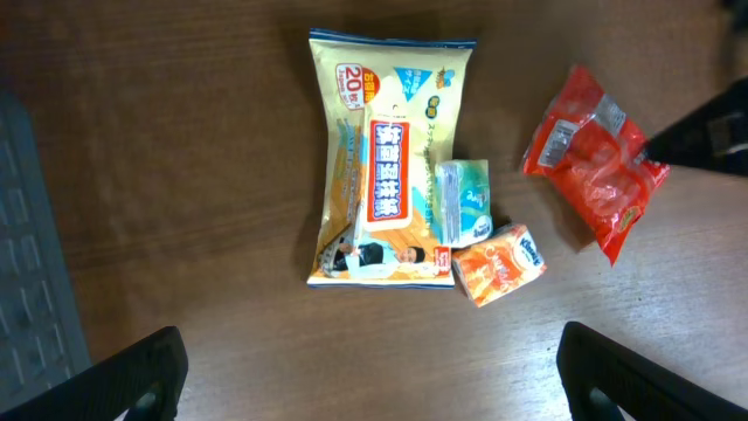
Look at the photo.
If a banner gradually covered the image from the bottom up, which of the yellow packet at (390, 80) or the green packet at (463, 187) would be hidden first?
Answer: the green packet
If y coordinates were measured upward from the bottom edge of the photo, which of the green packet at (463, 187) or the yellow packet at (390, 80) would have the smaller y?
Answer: the green packet
